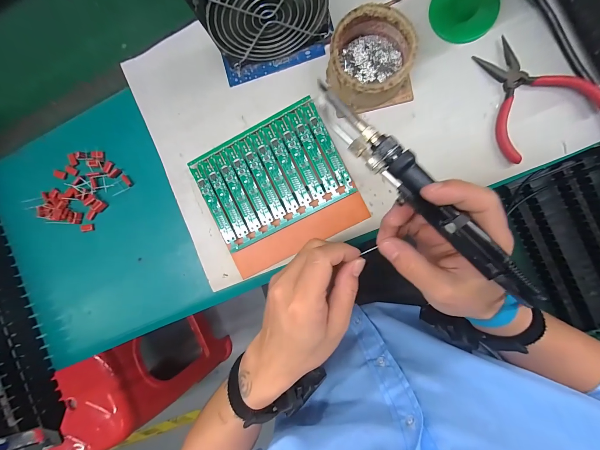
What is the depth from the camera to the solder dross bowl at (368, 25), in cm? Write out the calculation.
Edge pixels: (371, 3), (371, 110)
Real size across the view ≈ 11.5 cm
Size in pixels = 110 − 3 = 107 px
Focal length ≈ 260 px
Distance from the camera = focal length × real size ÷ size in pixels = 260 × 11.5 ÷ 107 = 27.9 cm
